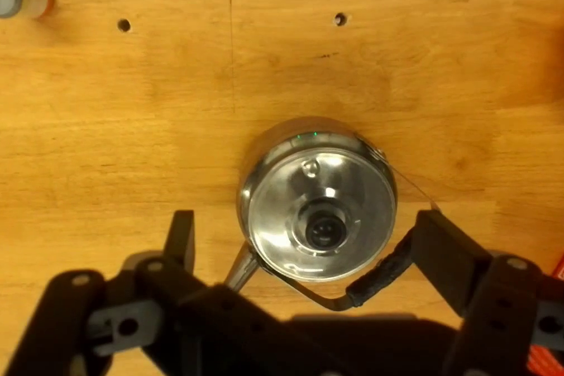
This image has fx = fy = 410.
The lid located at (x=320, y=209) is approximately 9.3 centimetres in width.
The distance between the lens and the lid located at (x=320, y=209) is 25.4 centimetres.
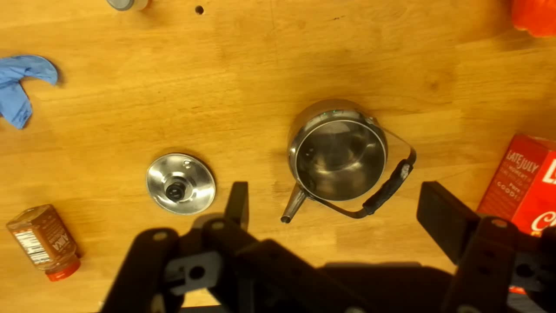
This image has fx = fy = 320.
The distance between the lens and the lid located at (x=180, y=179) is 41.6 centimetres.
